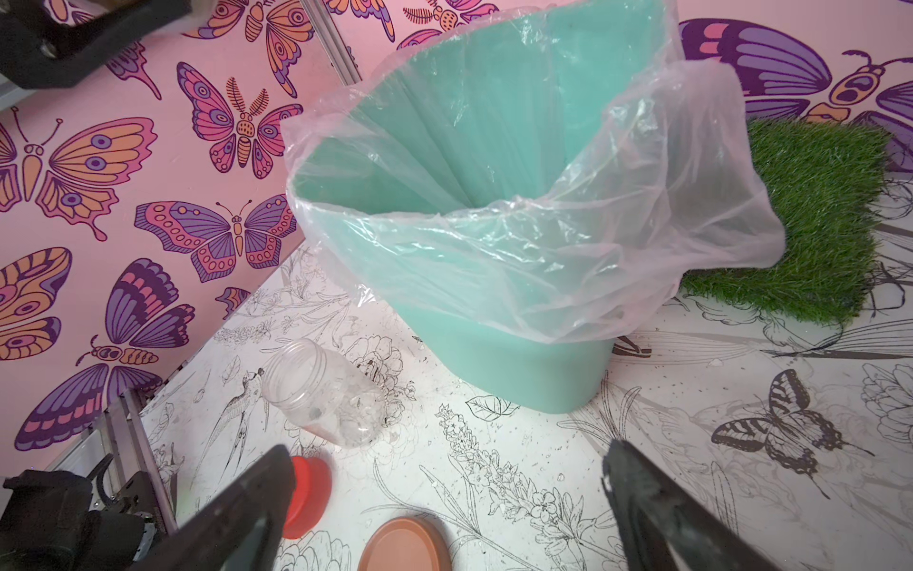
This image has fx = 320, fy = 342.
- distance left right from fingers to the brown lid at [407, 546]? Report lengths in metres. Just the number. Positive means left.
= 0.038
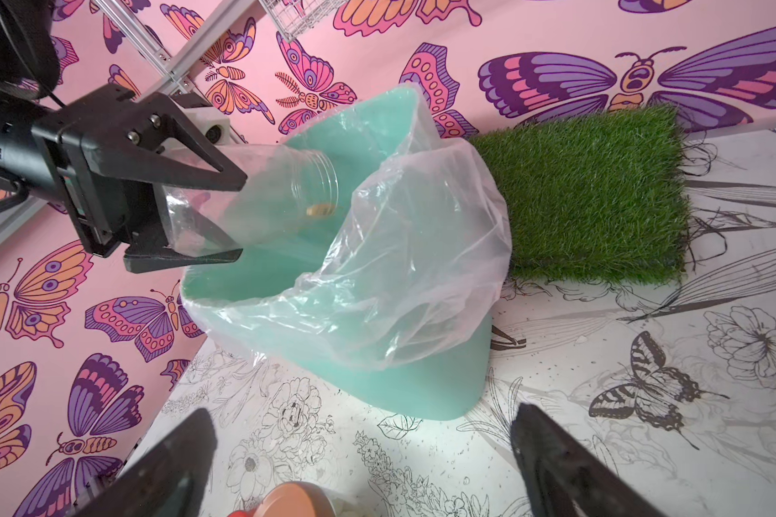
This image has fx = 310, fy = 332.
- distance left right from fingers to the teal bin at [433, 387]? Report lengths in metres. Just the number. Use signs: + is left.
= -0.062
